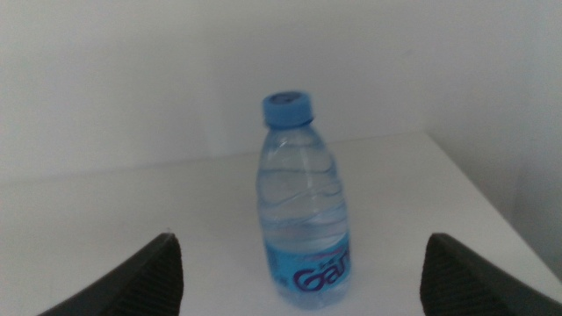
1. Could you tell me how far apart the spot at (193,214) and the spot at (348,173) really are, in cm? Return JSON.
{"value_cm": 19.4}
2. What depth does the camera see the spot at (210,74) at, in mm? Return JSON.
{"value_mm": 507}
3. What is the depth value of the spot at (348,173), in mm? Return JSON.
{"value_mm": 493}
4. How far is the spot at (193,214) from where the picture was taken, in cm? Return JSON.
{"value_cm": 44.7}
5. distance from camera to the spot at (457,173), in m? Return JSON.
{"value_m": 0.466}
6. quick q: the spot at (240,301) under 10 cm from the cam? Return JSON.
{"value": false}
